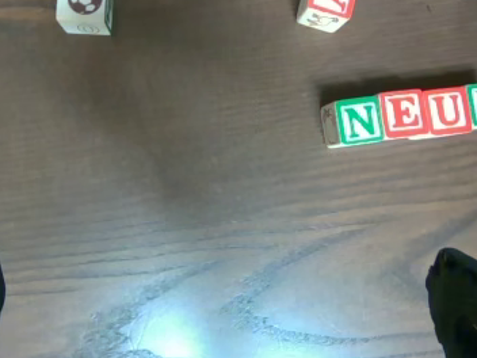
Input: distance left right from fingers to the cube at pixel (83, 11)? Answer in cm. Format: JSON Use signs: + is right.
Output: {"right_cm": -8.0}
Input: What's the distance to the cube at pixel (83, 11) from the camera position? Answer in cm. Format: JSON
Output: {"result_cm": 27.6}
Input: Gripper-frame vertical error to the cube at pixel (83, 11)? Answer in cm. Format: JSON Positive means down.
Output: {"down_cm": -1.1}
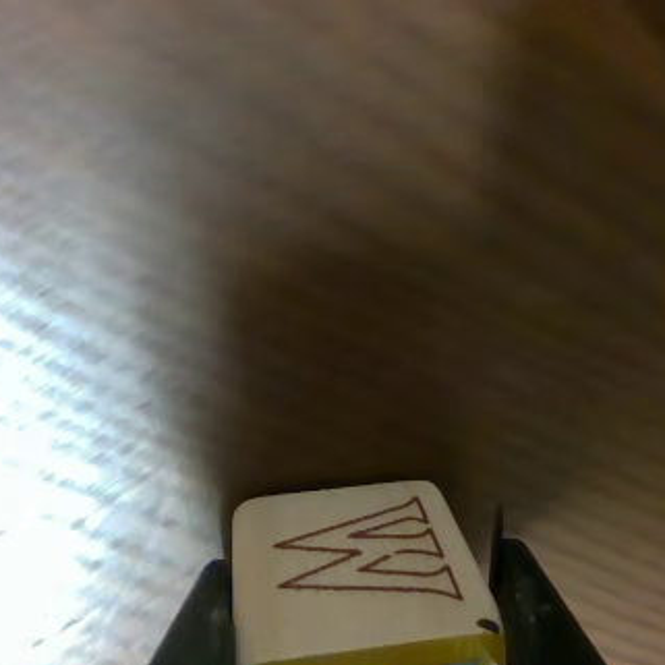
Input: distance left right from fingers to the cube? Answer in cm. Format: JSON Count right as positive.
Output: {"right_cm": 0.3}
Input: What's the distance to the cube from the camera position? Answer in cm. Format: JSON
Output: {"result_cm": 7.1}
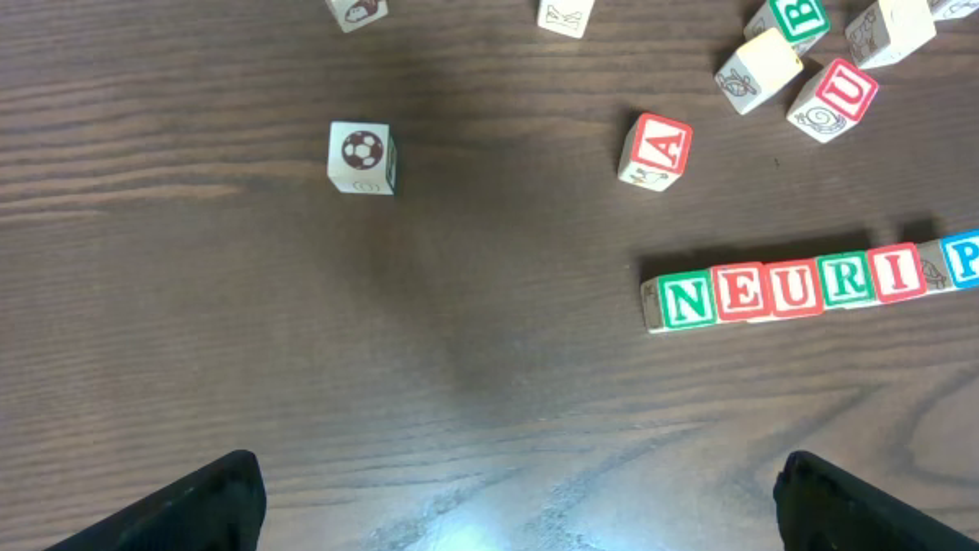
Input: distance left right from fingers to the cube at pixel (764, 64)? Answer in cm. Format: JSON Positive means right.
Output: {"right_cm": 13.8}
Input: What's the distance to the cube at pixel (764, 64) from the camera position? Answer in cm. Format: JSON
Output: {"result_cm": 29.5}
